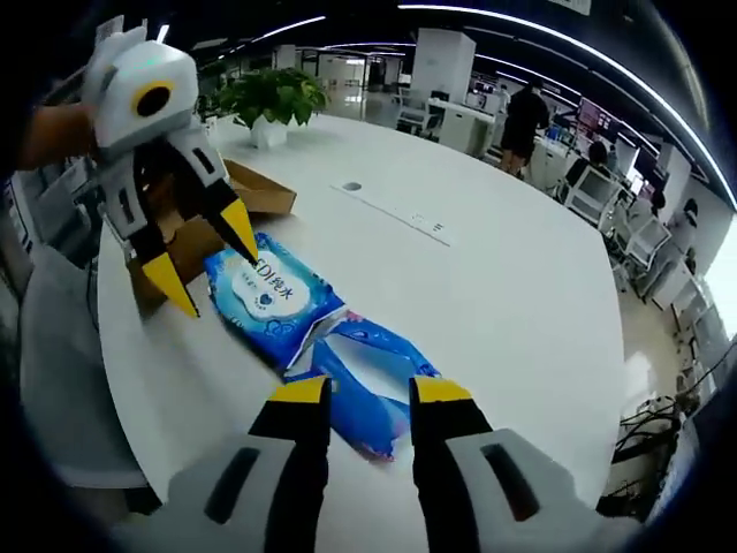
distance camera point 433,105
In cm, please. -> 256.5 cm
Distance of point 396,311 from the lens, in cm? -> 30.4 cm
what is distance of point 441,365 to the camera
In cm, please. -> 25.5 cm
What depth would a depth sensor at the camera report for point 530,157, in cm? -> 200.5 cm
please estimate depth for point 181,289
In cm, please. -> 11.7 cm
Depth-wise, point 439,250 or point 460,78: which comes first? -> point 439,250
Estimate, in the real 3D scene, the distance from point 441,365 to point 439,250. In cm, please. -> 20.2 cm
